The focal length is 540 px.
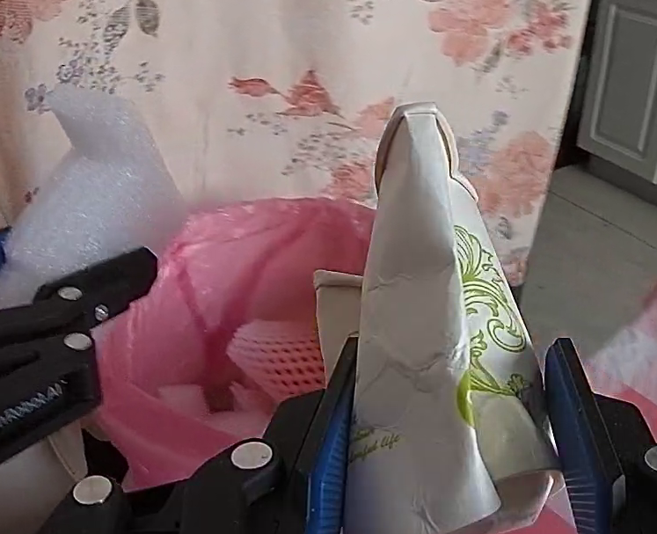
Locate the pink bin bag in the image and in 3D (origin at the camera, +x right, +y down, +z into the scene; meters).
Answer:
(270, 258), at (-0.044, -0.006, 0.413)

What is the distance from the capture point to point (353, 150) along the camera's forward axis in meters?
0.493

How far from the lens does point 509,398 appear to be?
9.8 centimetres

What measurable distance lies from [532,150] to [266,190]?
33.9 centimetres

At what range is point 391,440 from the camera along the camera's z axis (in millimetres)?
94

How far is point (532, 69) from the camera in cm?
56.0

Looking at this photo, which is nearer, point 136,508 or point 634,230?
point 136,508

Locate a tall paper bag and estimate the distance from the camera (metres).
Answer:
(437, 346), 0.100 metres

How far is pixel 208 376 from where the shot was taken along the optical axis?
43.5cm

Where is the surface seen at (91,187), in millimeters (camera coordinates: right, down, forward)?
(-89, -27, 187)

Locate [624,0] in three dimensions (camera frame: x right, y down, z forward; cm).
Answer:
(95.8, -90.2, 146.5)

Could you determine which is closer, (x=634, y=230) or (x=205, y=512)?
(x=205, y=512)

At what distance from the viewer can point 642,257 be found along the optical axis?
4.770 ft

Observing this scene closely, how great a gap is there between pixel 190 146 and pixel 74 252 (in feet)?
0.902

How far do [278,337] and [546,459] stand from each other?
0.319m

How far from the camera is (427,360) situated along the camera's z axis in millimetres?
100

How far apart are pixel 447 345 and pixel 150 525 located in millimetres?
62

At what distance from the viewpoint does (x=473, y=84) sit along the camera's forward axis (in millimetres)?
534

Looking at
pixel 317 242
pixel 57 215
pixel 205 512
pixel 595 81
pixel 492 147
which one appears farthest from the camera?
pixel 595 81
